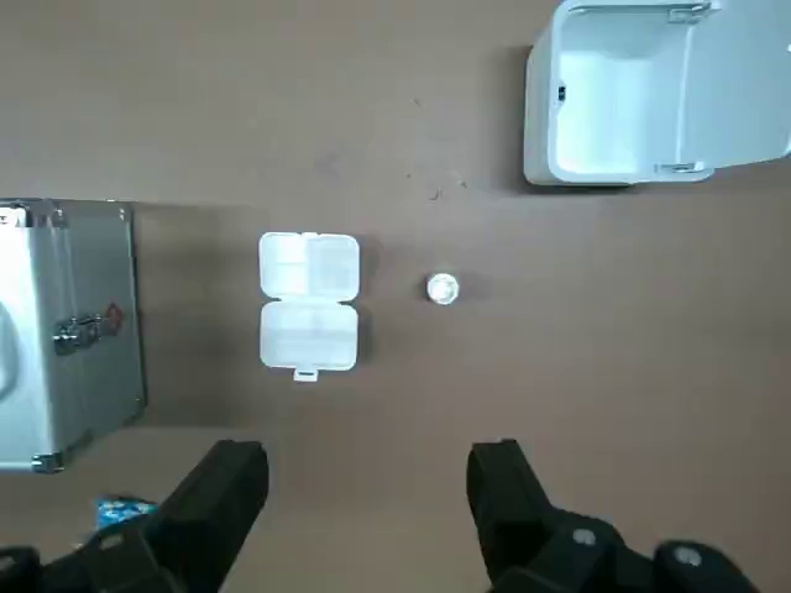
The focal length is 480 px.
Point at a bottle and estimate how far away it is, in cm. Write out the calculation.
Location: (443, 288)
Endpoints: (427, 289), (459, 289)
Size in the image = 459 − 427 = 32 px
Actual size ≈ 3.4 cm
Distance = focal length × actual size / size in the image = 480 × 3.4 / 32 = 51.0 cm
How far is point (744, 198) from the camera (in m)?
0.521
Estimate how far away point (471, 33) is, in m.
0.499
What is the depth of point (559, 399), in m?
0.570
